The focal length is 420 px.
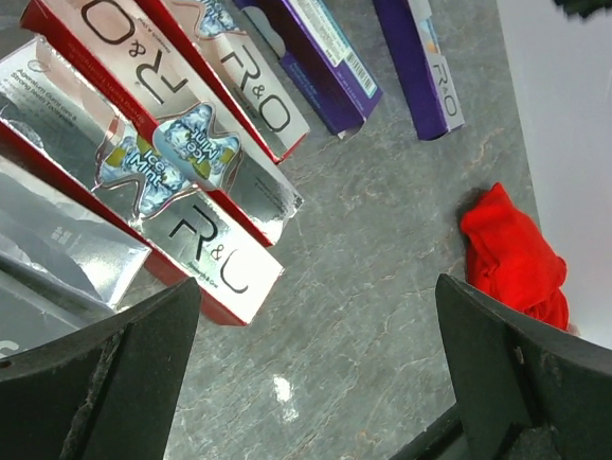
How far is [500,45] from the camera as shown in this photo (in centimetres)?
71.2

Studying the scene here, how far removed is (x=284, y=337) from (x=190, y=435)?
0.095 meters

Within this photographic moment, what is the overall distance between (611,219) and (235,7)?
2.219ft

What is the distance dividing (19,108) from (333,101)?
0.235 m

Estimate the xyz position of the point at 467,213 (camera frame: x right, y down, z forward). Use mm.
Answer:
(204, -21, 516)

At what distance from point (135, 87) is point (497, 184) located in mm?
497

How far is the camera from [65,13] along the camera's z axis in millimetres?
216

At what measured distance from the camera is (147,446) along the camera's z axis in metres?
0.106

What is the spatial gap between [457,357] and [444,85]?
42.1 centimetres

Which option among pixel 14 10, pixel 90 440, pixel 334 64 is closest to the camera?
pixel 90 440

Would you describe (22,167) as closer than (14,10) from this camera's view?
Yes

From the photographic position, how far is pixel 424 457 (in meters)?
0.425

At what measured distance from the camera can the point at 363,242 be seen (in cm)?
40.1

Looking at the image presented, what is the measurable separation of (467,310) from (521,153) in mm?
694

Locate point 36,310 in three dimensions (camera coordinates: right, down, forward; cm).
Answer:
(-12.4, 3.7, 19.3)

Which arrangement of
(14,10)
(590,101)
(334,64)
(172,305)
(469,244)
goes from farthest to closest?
(590,101) > (469,244) > (334,64) > (14,10) > (172,305)

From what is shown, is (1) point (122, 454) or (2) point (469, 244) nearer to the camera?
(1) point (122, 454)

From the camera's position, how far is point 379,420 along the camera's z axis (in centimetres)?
38.2

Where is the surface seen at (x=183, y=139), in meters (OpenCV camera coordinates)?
(-0.073, -0.054, 0.251)

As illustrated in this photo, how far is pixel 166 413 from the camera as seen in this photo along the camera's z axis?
4.70 inches

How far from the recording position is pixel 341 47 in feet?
1.170

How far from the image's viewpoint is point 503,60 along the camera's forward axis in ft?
2.328

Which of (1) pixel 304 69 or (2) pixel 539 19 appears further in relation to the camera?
(2) pixel 539 19
